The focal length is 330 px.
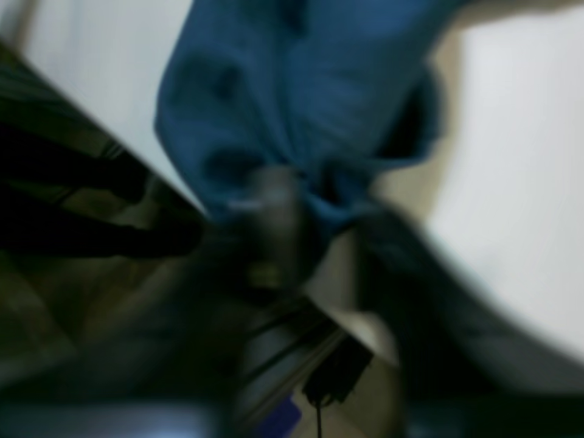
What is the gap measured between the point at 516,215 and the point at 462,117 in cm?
3.9

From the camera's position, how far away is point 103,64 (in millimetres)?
206

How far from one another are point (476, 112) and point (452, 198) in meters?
0.031

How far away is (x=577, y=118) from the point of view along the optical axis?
99 mm

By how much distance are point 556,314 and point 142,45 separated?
22.9 centimetres

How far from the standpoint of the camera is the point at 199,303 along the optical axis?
67mm

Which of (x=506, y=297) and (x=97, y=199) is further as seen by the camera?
(x=97, y=199)

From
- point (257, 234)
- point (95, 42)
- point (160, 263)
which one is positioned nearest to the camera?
point (257, 234)

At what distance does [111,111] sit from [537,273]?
0.224 meters

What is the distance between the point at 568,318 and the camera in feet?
0.324

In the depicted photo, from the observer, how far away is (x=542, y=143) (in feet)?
0.338

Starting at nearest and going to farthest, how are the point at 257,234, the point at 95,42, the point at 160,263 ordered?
the point at 257,234, the point at 95,42, the point at 160,263

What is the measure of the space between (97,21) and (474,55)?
0.213m

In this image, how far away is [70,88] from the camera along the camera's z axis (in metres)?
0.220

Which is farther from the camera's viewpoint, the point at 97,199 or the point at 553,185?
the point at 97,199

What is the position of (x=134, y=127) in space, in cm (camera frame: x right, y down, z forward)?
(-8.6, -5.1, 19.3)

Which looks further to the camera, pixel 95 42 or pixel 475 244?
pixel 95 42

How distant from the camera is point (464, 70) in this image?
114mm

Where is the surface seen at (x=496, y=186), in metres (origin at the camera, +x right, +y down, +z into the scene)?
(0.070, -0.011, 0.109)

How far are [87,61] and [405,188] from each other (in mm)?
207

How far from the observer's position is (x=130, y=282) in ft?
4.302

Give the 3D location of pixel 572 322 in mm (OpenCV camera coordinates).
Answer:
(90, 33, 98)

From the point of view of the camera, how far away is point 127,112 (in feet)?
0.640
